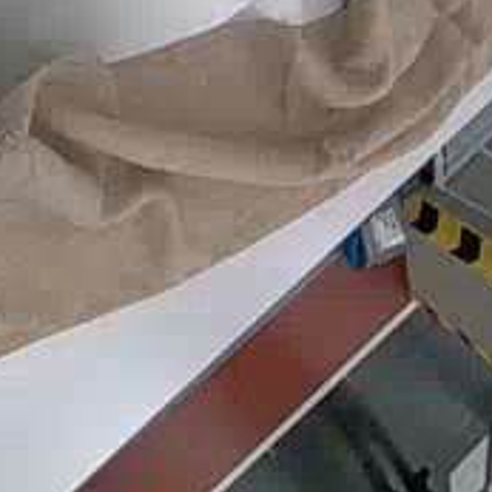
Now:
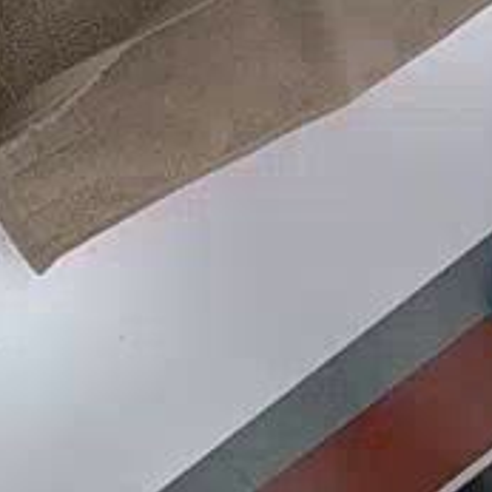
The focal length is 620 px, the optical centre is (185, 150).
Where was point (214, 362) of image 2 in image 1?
[100, 403]
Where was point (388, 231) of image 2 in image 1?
[233, 283]
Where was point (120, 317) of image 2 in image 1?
[21, 389]
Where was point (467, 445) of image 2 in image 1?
[322, 366]
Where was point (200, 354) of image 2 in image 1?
[88, 400]
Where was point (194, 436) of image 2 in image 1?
[87, 458]
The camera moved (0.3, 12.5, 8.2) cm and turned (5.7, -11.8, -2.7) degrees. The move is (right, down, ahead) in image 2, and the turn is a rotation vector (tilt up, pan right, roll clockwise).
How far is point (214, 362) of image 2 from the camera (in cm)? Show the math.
Match in image 1: (100, 403)
Lens distortion: small
With the camera's turn undone = (100, 403) rotated by (-5.7, 11.8, 2.7) degrees = (214, 474)
Parallax in y = 474 - 362 = 112 px
Pixels from centre = 474 - 150 = 324 px
Depth = (focal length * move down - pixels from centre * move ahead) / parallax = (620 * 12.5 - 324 * 8.2) / 112 = (7750 - 2656.8) / 112 = 5093.2 / 112 = 45.5 cm
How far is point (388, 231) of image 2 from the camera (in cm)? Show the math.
Match in image 1: (233, 283)
Lens distortion: small
With the camera's turn undone = (233, 283) rotated by (-5.7, 11.8, 2.7) degrees = (360, 361)
Parallax in y = 361 - 231 = 130 px
Pixels from centre = 361 - 150 = 211 px
Depth = (focal length * move down - pixels from centre * move ahead) / parallax = (620 * 12.5 - 211 * 8.2) / 130 = (7750 - 1730.2) / 130 = 6019.8 / 130 = 46.3 cm
